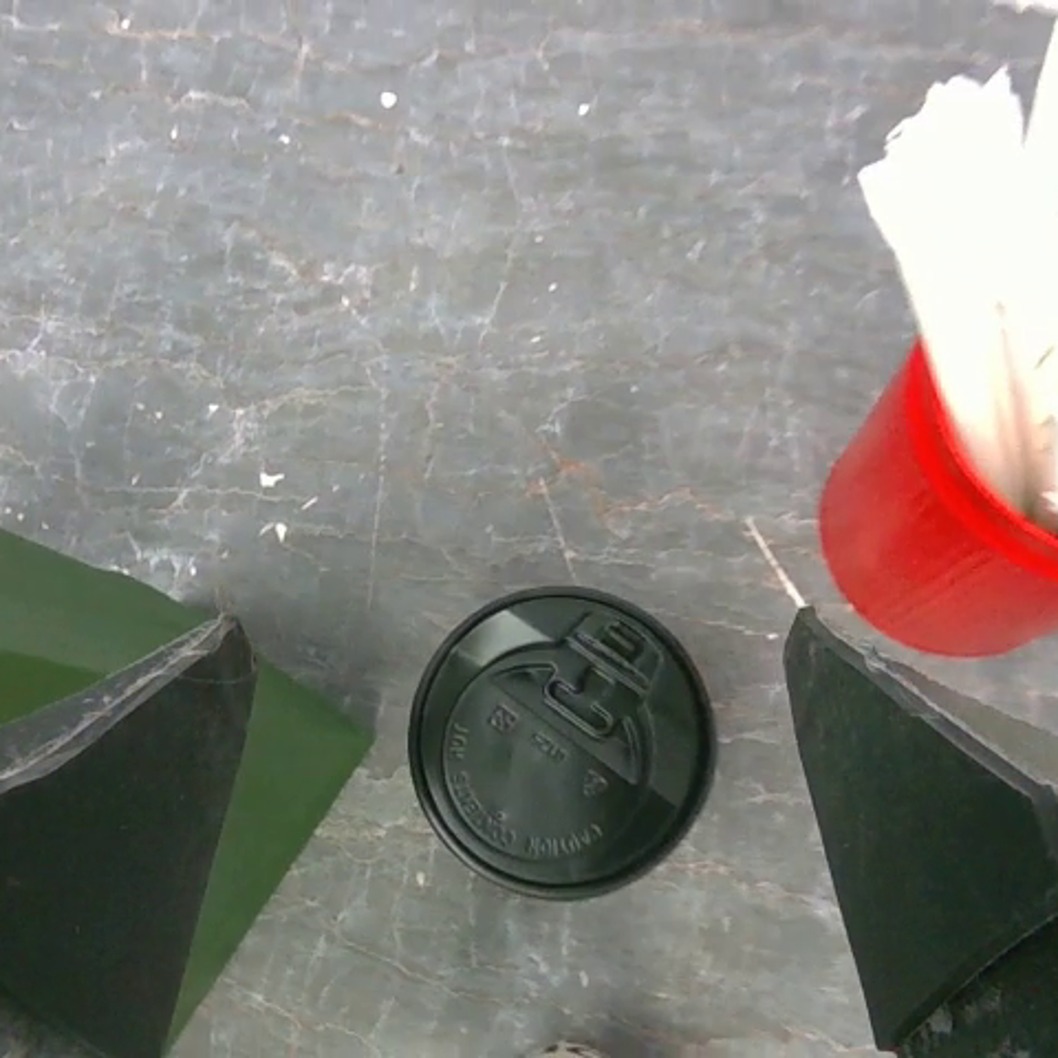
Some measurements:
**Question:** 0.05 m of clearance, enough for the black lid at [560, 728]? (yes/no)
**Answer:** no

